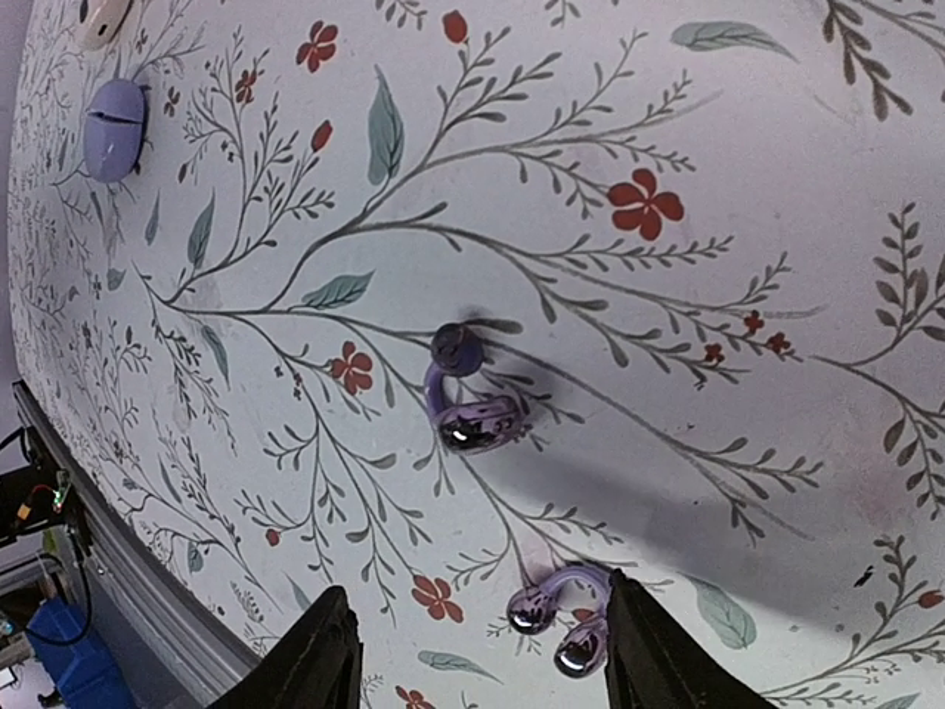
Q1. Given the gripper's current pointing direction, how far ahead of the fingertips is the seated earbud at (533, 606) in cm? Leave out the unit.
A1. 1.5

Q2. Find the left/right offset of the seated earbud at (533, 606) relative to the tips of the gripper. (in cm)
A2. right: 1.4

